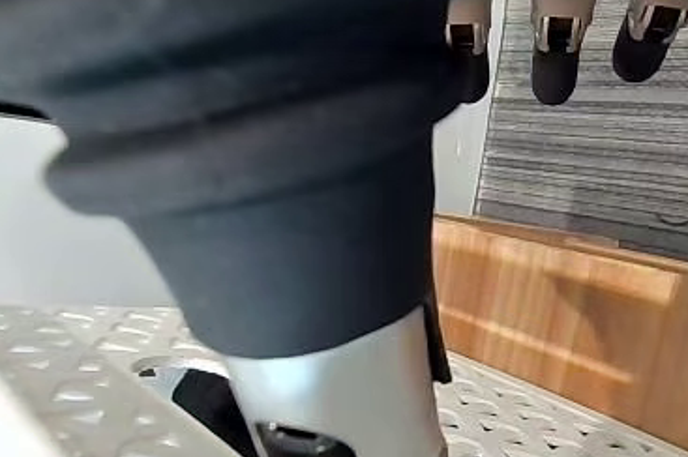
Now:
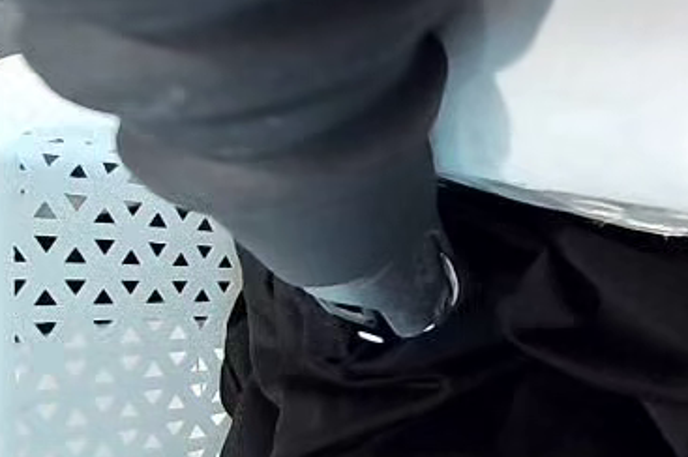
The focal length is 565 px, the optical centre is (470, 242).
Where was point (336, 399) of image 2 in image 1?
out of view
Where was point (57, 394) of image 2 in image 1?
out of view
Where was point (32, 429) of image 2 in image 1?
out of view
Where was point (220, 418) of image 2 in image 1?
out of view
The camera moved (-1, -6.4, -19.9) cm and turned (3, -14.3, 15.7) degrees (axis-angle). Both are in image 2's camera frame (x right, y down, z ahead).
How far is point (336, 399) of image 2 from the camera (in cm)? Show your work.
In image 1: out of view, so can't triangulate
Estimated depth ≈ 12.9 cm
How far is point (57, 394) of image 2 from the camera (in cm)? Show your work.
In image 1: out of view, so can't triangulate
Estimated depth ≈ 17.5 cm
